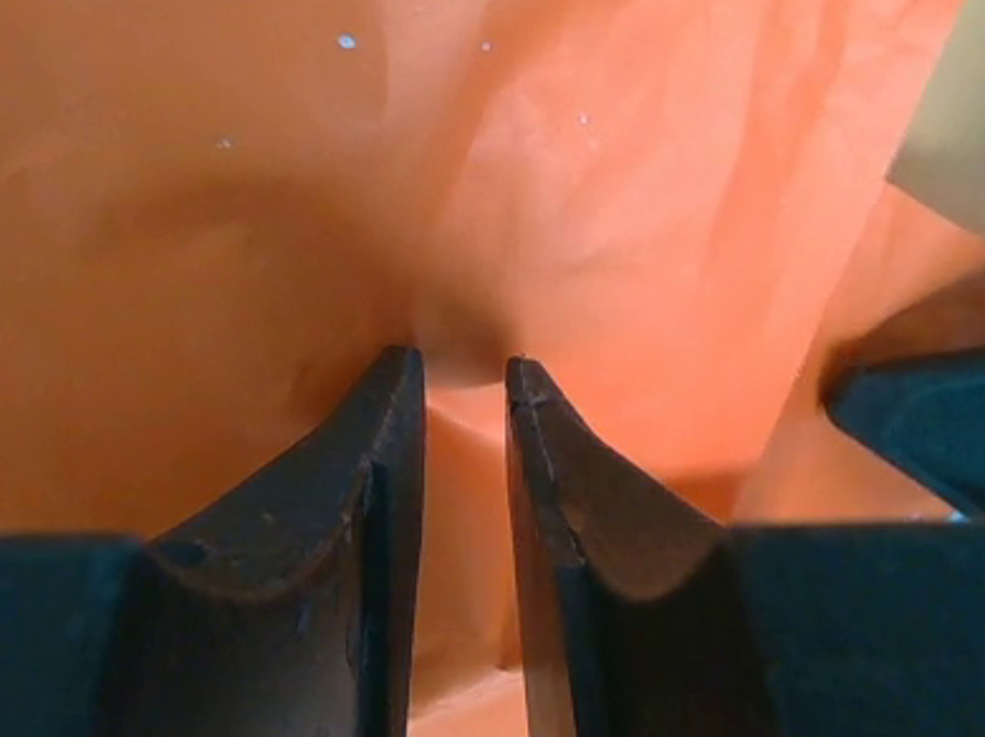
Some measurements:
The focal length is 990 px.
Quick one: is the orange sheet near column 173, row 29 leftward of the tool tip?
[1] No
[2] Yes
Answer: 2
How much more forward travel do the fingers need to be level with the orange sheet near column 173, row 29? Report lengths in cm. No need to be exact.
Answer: 2 cm.
